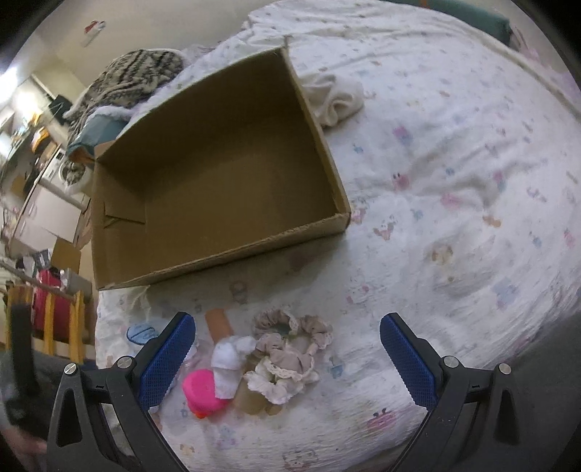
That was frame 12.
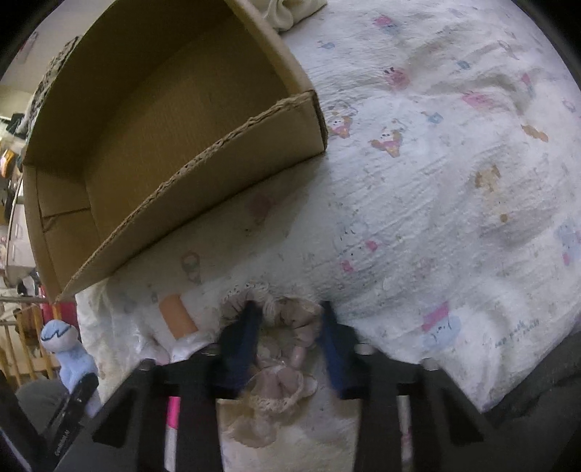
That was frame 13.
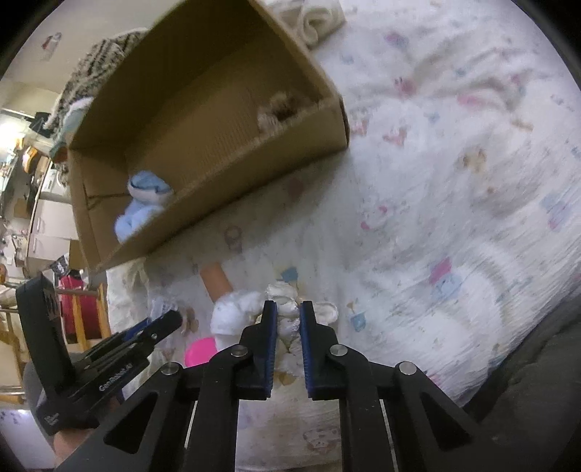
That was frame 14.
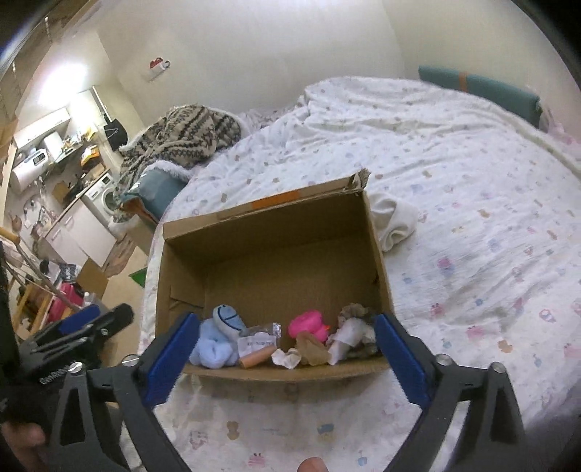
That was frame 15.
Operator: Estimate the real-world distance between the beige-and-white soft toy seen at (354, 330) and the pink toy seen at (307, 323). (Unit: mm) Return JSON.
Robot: {"estimate_mm": 57}
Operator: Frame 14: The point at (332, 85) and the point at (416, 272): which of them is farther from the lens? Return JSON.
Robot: {"estimate": "point at (416, 272)"}
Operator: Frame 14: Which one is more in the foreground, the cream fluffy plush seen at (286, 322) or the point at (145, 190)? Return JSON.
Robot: {"estimate": "cream fluffy plush seen at (286, 322)"}
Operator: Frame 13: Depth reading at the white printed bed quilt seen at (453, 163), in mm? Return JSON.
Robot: {"estimate_mm": 88}
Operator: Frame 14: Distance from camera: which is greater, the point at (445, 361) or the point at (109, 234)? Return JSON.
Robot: {"estimate": "point at (109, 234)"}
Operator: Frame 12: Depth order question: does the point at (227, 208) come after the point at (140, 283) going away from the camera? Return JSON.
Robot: {"estimate": true}
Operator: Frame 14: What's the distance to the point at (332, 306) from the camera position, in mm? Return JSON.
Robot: {"estimate_mm": 135}
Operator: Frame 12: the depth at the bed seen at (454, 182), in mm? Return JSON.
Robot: {"estimate_mm": 191}
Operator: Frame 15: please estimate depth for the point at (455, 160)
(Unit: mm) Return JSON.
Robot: {"estimate_mm": 413}
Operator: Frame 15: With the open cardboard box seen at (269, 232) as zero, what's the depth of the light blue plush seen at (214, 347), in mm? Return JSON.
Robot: {"estimate_mm": -46}
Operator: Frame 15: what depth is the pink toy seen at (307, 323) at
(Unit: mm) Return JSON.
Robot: {"estimate_mm": 255}
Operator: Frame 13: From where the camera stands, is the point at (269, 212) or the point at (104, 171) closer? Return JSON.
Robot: {"estimate": "point at (269, 212)"}
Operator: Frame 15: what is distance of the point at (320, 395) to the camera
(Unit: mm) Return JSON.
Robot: {"estimate_mm": 227}
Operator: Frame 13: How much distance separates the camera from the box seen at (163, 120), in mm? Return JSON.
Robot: {"estimate_mm": 154}
